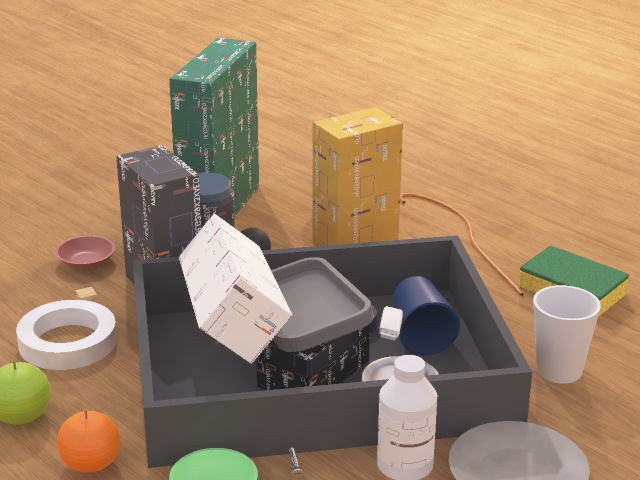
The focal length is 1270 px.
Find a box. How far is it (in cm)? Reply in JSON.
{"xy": [356, 178], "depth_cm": 162.2}
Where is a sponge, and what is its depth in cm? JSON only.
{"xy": [575, 274], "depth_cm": 158.0}
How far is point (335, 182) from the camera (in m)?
1.615
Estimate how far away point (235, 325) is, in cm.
128.7
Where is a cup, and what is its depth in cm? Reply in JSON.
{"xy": [563, 335], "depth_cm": 138.7}
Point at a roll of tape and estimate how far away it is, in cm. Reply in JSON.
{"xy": [70, 350], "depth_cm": 143.8}
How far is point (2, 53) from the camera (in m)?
2.342
